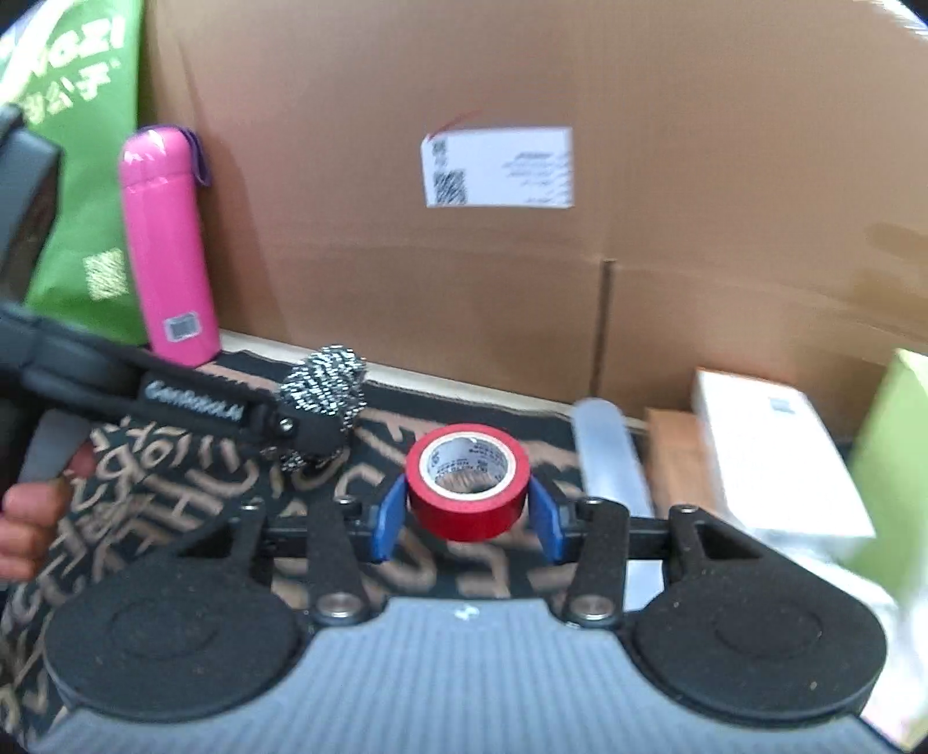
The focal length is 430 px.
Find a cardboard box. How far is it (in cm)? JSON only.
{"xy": [746, 223], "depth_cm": 16.9}
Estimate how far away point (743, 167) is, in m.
0.156
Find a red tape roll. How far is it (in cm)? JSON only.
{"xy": [481, 451], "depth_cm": 13.4}
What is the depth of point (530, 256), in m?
0.224
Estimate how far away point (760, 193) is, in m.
0.158
